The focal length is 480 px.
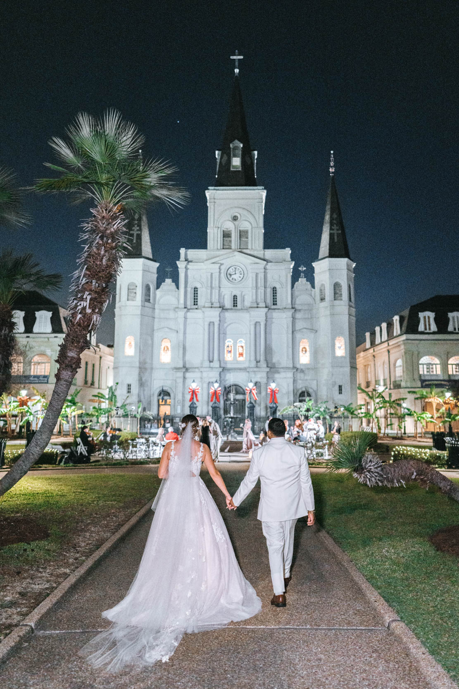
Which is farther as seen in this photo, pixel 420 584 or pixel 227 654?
pixel 420 584

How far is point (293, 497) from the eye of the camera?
550 cm

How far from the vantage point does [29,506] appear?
1040 cm

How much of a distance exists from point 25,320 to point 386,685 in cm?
5094

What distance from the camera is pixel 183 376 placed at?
47000 mm

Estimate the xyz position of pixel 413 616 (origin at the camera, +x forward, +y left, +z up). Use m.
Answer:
(4.87, -1.85, -2.73)

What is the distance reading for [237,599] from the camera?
5062mm

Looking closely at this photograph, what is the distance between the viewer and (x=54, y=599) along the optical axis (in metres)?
5.25

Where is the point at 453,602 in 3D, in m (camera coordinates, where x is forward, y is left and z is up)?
(5.25, -2.42, -2.80)

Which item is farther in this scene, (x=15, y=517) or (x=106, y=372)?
(x=106, y=372)

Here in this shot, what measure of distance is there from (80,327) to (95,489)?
598cm

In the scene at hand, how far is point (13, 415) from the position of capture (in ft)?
127

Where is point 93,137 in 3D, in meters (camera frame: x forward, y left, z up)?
(9.48, 2.66, 4.04)

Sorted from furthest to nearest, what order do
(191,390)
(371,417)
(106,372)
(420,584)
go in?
(106,372)
(191,390)
(371,417)
(420,584)

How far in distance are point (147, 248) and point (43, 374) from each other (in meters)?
16.3

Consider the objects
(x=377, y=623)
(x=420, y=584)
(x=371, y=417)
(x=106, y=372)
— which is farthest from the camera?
(x=106, y=372)

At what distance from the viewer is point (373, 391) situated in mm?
43312

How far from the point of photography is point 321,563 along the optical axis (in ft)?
22.6

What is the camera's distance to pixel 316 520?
31.1ft

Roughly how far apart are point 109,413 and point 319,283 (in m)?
24.0

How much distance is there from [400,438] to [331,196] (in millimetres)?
26060

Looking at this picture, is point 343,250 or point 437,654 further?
point 343,250

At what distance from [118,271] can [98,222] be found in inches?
41.1
